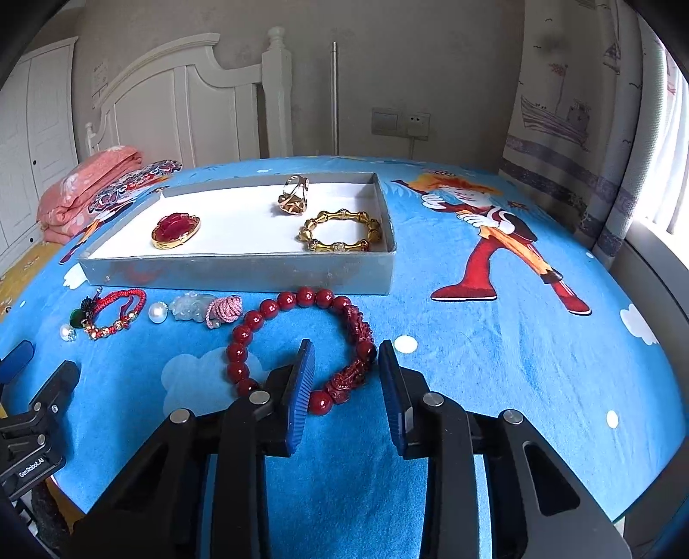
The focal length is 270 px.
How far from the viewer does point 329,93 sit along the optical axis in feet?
2.207

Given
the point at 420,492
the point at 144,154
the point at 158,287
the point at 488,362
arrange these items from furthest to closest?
1. the point at 144,154
2. the point at 158,287
3. the point at 488,362
4. the point at 420,492

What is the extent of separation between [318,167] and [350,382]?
0.391 meters

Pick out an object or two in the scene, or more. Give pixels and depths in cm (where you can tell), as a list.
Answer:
- gold ring (294,196)
- dark red bead bracelet (275,310)
- shallow grey box (241,268): 15.6 cm
- blue cartoon cloth (495,344): 13.7 cm
- red cord bracelet (116,316)
- curtain (572,128)

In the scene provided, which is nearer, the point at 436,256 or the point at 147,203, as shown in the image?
the point at 436,256

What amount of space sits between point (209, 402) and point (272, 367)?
0.124 feet

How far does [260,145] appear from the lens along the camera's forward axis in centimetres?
79.7

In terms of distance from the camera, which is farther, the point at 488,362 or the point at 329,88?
the point at 329,88

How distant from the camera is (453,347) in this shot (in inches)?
5.38

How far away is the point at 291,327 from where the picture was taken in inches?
5.89

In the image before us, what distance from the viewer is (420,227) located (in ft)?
0.811

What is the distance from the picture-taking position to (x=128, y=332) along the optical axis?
138 mm

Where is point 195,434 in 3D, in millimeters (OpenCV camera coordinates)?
(-45, 44, 60)

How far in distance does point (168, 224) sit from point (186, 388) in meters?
0.180

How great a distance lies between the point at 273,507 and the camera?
0.241 ft

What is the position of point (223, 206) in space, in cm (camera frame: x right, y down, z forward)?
(-14.7, -9.3, 28.4)

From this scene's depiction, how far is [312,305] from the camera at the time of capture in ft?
0.536

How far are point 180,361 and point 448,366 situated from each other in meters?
0.148
